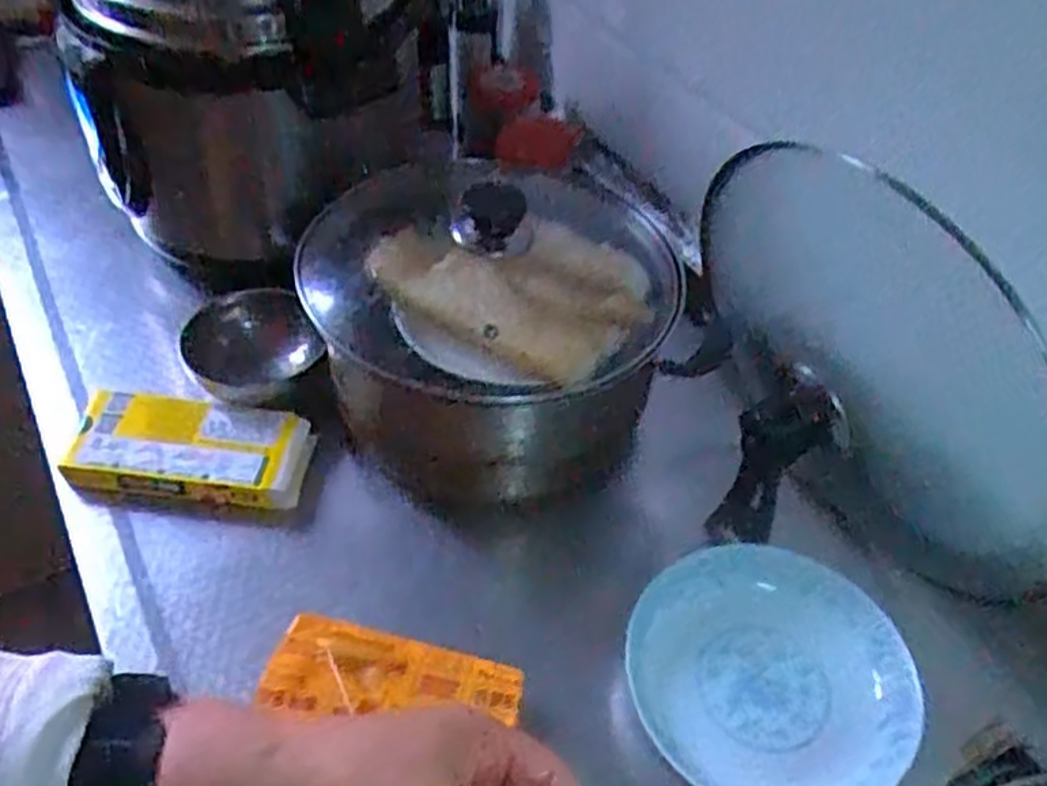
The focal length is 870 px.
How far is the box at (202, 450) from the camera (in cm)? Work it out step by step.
Edges: (71, 439), (309, 466)
True size ≈ 17.5 cm
Size in the image = √((309 - 71)² + (466 - 439)²) = 240 px
Distance = focal length · true size / size in the image = 870 · 17.5 / 240 = 63.4 cm
